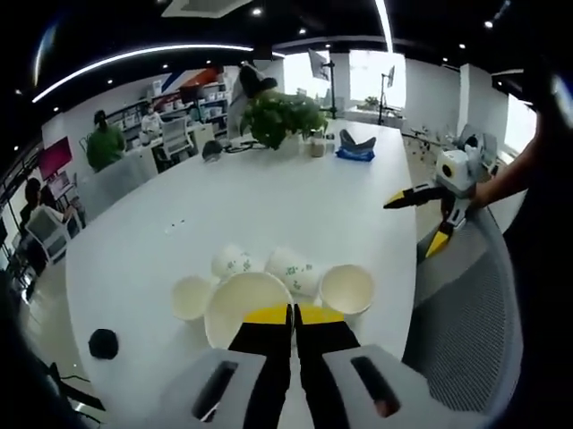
From where the picture was taken, the spot at (174, 135) is about 231 centimetres away.
Straight-line distance, the spot at (260, 154) to the potted plant at (279, 116): 28 centimetres.
Seen from the camera, the round white table at (295, 192) lies at a depth of 59 centimetres.
From the lens, the spot at (392, 297) is about 28 centimetres away.
The extra depth of the spot at (286, 62) over the lifted cup at (242, 304) is 427 centimetres.
Seen from the camera, the potted plant at (279, 116) lies at a depth of 70 centimetres.
